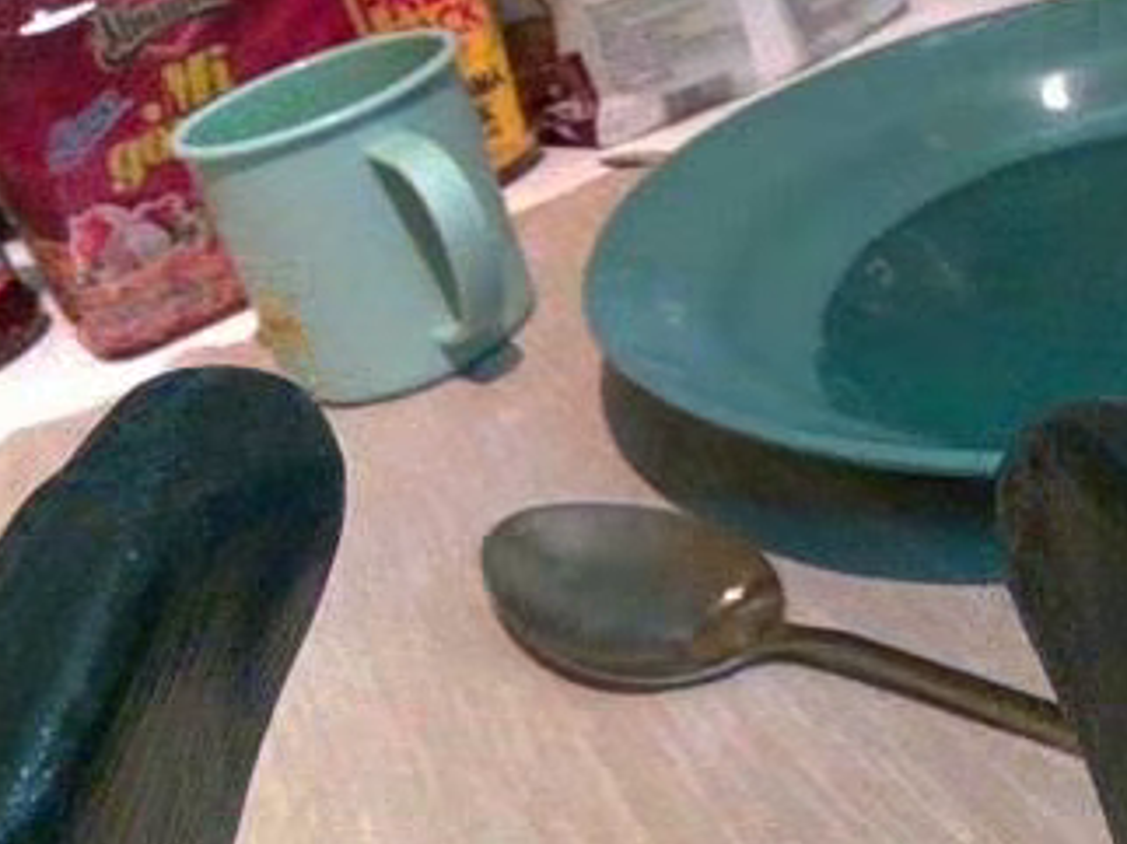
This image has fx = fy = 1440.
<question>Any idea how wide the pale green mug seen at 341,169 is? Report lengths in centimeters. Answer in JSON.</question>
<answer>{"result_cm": 7.1}</answer>
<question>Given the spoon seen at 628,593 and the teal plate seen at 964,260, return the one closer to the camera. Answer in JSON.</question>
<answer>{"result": "spoon"}</answer>
